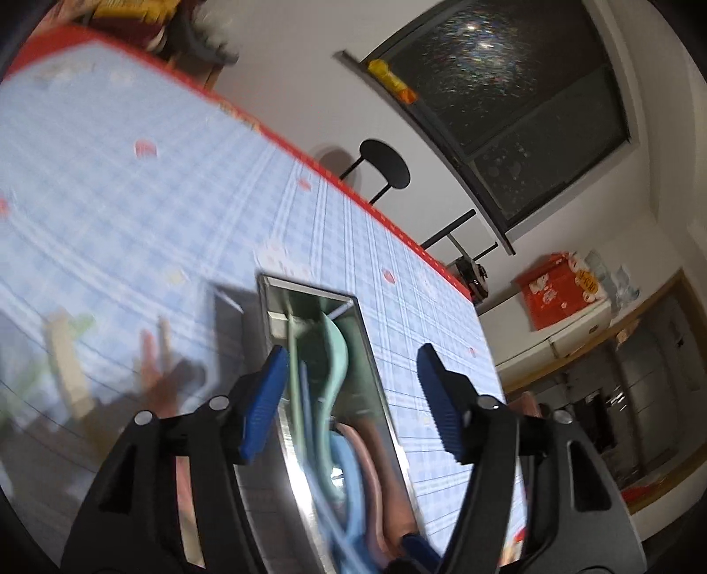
Estimate how far from the lens the mint green spoon @ (x=336, y=358) is.
19.6 centimeters.
Can you tell me which is farther away, the spot at pixel (x=527, y=331) or the long steel utensil tray @ (x=376, y=375)?
The spot at pixel (x=527, y=331).
Please identify which of the spot at pixel (x=501, y=307) and the spot at pixel (x=412, y=464) is nearest the camera.
The spot at pixel (x=412, y=464).
Depth reading at the spot at pixel (x=370, y=90)?
89.4 centimeters.
depth from camera for the spot at pixel (x=203, y=201)
21.1 centimeters.
Depth of the spot at pixel (x=300, y=58) from the viewer?
76.5 centimeters.
what depth is the spot at pixel (x=298, y=393) at
17.7 centimeters.
